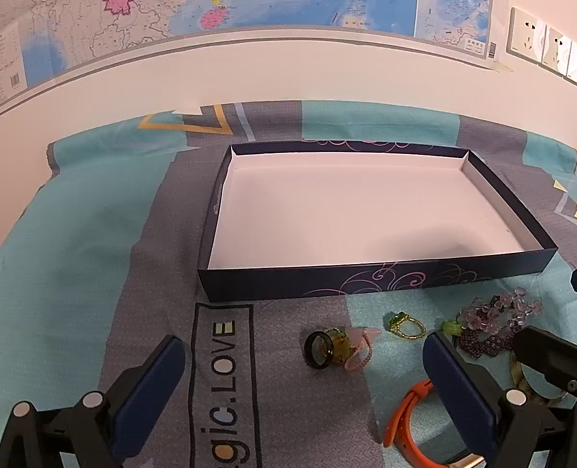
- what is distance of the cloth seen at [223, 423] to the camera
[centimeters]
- About 13 centimeters.
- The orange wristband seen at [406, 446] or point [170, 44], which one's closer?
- The orange wristband seen at [406, 446].
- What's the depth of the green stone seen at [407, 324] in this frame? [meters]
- About 0.18 meters.
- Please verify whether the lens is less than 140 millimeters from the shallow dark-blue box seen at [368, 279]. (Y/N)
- N.
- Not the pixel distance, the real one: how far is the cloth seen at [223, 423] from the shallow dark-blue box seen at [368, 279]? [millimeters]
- About 124 millimeters.
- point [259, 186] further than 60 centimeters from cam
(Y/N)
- N.
